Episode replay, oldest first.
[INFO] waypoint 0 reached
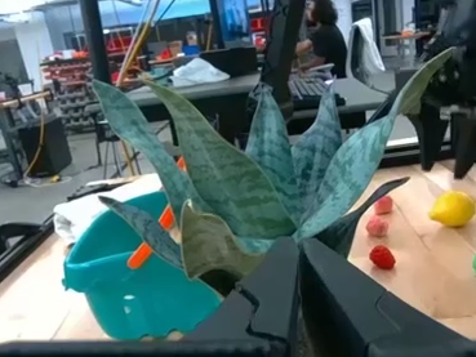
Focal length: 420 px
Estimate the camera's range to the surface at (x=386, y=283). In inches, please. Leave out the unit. 16.8
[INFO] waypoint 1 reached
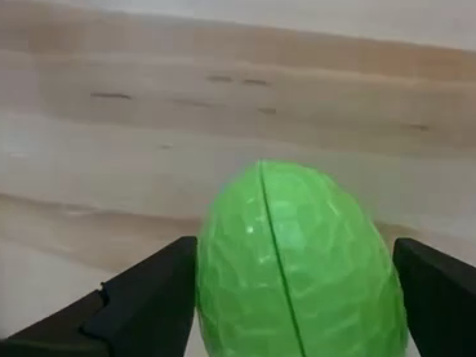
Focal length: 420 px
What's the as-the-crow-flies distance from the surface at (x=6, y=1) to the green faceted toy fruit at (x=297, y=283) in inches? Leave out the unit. 4.5
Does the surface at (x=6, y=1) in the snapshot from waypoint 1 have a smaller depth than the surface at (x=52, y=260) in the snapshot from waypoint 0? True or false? True
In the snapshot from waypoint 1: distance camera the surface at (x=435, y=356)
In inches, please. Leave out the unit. 3.2
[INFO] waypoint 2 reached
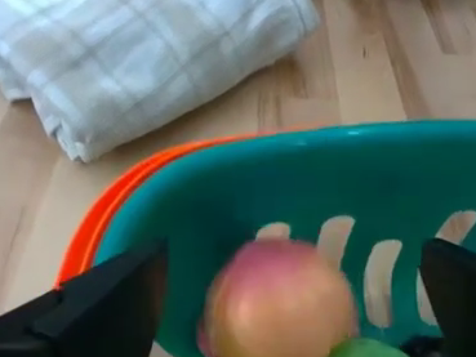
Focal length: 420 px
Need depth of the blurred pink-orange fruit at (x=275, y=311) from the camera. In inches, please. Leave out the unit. 5.4
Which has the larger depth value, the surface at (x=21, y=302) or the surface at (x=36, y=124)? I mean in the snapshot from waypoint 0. surface at (x=36, y=124)
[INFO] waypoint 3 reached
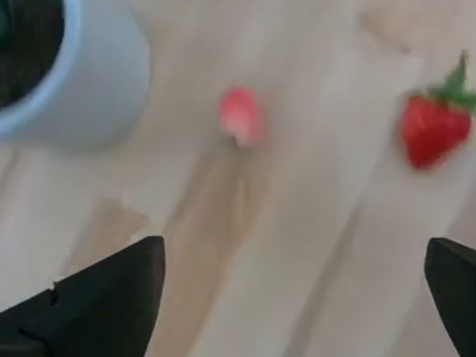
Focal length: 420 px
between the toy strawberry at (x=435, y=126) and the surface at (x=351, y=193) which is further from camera surface at (x=351, y=193)
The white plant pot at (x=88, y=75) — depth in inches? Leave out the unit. 7.3
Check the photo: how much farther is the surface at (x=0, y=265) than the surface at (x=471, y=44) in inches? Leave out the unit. 1.4
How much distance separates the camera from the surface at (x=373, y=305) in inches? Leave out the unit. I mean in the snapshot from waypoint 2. 7.9
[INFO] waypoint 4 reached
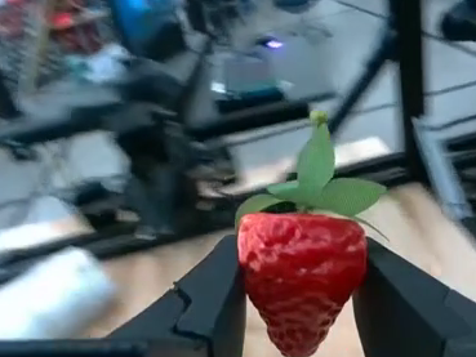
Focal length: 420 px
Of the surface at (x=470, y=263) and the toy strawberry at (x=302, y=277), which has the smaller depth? toy strawberry at (x=302, y=277)
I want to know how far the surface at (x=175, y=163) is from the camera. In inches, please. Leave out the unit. 18.3
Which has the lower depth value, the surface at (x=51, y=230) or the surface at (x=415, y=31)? surface at (x=415, y=31)
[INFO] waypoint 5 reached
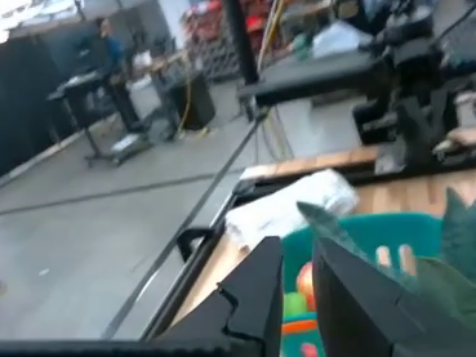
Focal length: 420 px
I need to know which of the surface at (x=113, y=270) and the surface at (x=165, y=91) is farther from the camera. surface at (x=165, y=91)
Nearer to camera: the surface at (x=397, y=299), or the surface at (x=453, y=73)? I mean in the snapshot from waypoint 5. surface at (x=397, y=299)
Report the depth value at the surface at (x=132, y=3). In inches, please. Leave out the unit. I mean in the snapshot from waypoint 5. 198.8
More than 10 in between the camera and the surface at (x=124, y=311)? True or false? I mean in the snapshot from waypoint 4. True
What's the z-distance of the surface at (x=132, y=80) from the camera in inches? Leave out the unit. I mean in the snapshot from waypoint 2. 9.5
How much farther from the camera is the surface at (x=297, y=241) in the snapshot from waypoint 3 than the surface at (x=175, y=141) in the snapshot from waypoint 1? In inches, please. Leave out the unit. 3.8
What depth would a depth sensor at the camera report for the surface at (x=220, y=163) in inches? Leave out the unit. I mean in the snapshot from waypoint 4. 18.9
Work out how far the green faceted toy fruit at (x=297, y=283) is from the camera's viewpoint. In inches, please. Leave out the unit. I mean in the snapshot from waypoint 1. 3.0
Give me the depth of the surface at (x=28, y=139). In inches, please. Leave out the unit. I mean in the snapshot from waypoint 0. 159.6
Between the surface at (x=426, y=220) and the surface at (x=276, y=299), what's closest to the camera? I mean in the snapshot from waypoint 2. surface at (x=276, y=299)
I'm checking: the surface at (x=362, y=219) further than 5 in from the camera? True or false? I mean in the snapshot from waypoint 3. True
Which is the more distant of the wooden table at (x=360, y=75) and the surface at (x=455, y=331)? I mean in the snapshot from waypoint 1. wooden table at (x=360, y=75)
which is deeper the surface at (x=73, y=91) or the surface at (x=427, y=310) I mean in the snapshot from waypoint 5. surface at (x=73, y=91)
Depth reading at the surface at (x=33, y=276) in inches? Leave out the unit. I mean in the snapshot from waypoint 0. 23.2
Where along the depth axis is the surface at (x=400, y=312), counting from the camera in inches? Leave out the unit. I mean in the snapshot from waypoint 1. 3.5
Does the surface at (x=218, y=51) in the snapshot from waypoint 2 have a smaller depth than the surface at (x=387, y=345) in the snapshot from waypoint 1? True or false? False
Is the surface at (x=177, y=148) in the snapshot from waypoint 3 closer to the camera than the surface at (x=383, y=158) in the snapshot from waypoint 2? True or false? False
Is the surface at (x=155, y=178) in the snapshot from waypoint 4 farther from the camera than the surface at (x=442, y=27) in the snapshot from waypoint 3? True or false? True
